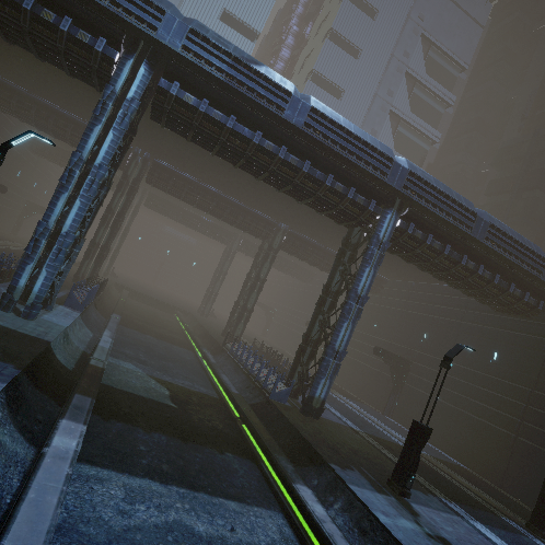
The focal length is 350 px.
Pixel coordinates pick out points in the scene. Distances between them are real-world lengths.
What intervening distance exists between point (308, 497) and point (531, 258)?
19734mm

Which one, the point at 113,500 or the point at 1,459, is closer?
the point at 1,459

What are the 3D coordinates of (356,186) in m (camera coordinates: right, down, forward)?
(4.08, -4.26, 17.70)

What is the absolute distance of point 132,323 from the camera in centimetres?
2695

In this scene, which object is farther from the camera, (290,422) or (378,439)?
(378,439)

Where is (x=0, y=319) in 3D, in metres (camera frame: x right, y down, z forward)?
(-9.56, 1.63, 11.59)

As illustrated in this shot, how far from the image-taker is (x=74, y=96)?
22449 mm

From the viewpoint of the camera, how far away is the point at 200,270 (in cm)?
7376

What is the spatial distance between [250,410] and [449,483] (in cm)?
1004

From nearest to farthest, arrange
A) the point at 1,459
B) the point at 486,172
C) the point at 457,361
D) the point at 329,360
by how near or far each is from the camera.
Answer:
the point at 1,459
the point at 329,360
the point at 457,361
the point at 486,172

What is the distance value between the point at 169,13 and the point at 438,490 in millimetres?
22190

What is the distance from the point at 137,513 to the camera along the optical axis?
7.27 metres

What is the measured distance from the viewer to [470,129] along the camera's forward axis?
54.4 metres

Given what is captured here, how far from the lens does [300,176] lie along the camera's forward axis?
16.8 m

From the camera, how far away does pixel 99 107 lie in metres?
13.3

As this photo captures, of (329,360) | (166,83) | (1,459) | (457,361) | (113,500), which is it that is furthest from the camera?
(457,361)

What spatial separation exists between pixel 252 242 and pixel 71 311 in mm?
31313

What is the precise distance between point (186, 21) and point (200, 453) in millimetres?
16688

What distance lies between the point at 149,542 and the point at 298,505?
4804 mm

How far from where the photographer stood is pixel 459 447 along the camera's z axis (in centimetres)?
2409

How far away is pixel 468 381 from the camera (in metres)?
25.4

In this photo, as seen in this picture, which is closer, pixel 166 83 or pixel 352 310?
pixel 166 83

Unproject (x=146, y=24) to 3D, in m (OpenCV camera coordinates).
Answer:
(-5.01, -9.77, 13.42)
